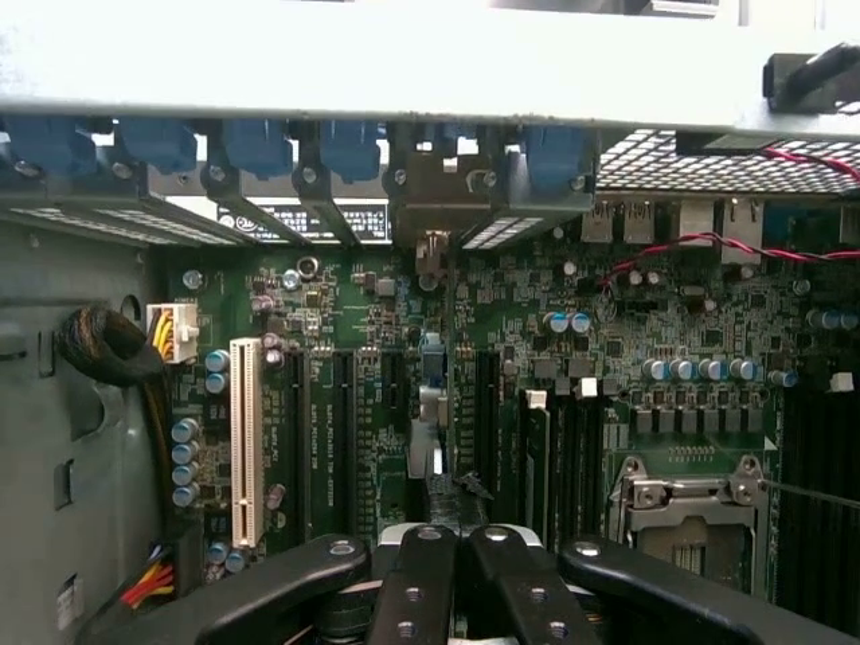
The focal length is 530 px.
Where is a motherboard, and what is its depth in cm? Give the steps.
Position in the image: (589, 383)
Edges: (174, 385), (782, 402)
Span in the image = √((782 − 174)² + (402 − 385)²) = 608 px
Real span ≈ 27.3 cm
Distance = focal length × real span / span in the image = 530 × 27.3 / 608 = 23.8 cm
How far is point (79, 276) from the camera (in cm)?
17.3
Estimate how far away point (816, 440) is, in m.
0.242
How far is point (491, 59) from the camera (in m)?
0.078
